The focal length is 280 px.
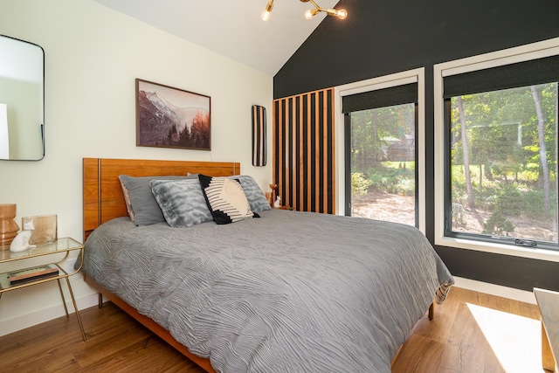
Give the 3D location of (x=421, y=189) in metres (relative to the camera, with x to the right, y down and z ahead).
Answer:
(1.43, 0.03, 2.83)

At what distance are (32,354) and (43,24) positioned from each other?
2.18 metres

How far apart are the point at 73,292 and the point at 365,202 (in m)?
2.93

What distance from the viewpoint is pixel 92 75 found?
2234 mm

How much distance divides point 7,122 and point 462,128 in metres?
3.66

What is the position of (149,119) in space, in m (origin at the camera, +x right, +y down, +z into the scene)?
(-1.19, -0.62, 2.58)

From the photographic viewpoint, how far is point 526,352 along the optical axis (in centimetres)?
164

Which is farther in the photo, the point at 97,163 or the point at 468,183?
the point at 468,183

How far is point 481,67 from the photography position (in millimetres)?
2479

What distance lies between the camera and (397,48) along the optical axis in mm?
2924

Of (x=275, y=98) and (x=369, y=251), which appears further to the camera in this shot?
(x=275, y=98)

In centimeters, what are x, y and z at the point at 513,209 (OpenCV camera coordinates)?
(209, 20, 251)

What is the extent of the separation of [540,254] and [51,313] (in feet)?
12.5

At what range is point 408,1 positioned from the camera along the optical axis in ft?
9.34

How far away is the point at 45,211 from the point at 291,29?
3.04m

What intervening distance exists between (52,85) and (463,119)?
3485 mm

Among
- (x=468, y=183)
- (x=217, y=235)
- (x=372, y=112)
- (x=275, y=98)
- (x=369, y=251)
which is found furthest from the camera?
(x=275, y=98)

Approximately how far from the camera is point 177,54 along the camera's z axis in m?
2.79

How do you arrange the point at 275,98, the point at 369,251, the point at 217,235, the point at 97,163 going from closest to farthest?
the point at 369,251 < the point at 217,235 < the point at 97,163 < the point at 275,98

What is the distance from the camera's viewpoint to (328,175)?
11.2 feet

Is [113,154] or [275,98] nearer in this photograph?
[113,154]

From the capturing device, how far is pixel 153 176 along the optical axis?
256 cm

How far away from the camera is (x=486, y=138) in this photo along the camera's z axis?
2.60 m
